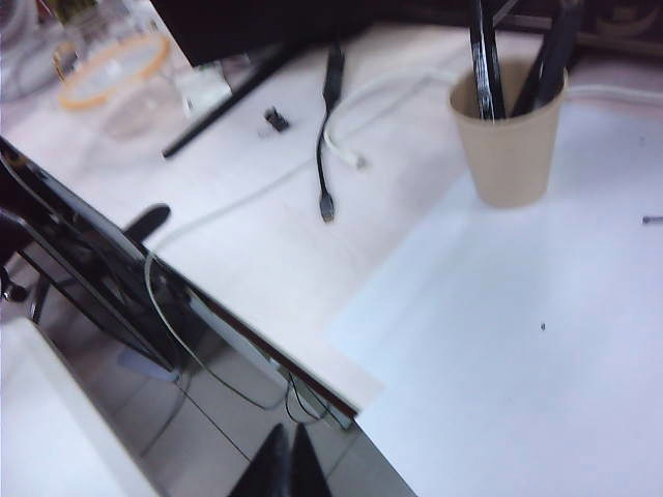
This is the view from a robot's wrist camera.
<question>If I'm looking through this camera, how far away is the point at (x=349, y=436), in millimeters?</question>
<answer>Estimated at 1053mm.</answer>
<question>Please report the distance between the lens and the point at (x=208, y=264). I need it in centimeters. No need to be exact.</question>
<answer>Maybe 44cm.</answer>
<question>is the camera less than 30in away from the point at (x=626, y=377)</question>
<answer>yes</answer>
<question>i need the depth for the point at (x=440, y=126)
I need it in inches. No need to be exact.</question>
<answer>The point at (x=440, y=126) sits about 18in away.</answer>
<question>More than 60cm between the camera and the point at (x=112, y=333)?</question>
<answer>yes</answer>
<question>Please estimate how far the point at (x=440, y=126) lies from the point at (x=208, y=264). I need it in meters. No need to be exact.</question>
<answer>It's about 0.26m.</answer>
